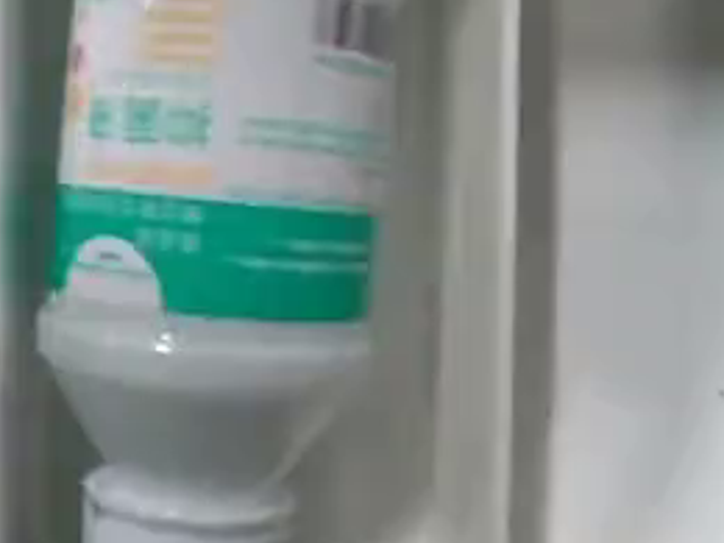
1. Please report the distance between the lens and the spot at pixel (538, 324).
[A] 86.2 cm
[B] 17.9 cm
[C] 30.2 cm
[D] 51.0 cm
[B] 17.9 cm
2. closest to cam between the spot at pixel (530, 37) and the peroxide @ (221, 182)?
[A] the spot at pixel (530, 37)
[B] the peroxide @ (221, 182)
[B] the peroxide @ (221, 182)
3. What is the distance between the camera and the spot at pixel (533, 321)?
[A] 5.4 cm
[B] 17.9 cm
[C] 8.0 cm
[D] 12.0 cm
[B] 17.9 cm
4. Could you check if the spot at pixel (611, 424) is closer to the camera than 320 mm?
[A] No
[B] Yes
[B] Yes
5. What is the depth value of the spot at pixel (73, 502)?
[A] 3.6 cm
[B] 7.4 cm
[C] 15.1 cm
[C] 15.1 cm
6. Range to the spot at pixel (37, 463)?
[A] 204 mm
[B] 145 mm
[B] 145 mm
